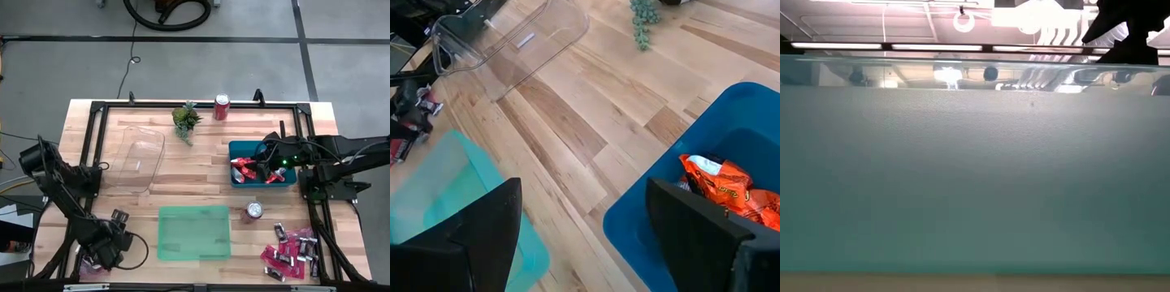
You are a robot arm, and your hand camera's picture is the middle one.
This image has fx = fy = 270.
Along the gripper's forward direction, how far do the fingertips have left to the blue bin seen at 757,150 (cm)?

Something like 15.1 centimeters.

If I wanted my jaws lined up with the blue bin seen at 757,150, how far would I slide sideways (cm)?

My estimate is 18.3 centimeters right.

